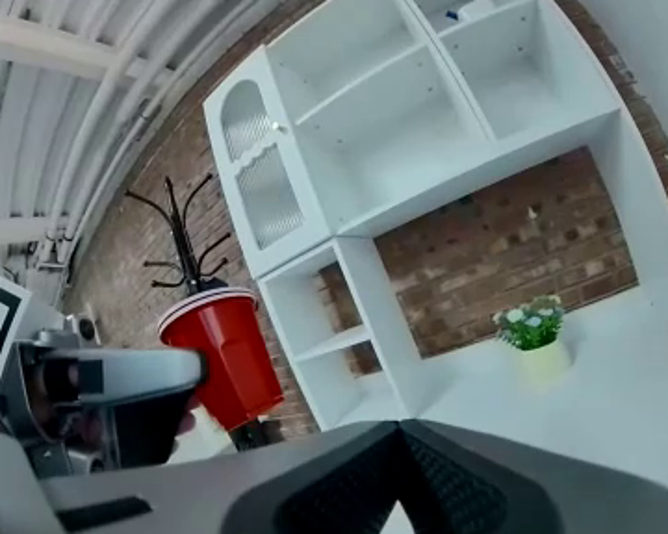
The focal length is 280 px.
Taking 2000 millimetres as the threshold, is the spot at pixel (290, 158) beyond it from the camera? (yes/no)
No.
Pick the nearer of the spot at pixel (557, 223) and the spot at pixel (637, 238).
The spot at pixel (637, 238).
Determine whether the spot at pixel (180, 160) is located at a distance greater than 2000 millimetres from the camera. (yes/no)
No.
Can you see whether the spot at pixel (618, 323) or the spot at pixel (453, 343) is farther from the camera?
The spot at pixel (453, 343).
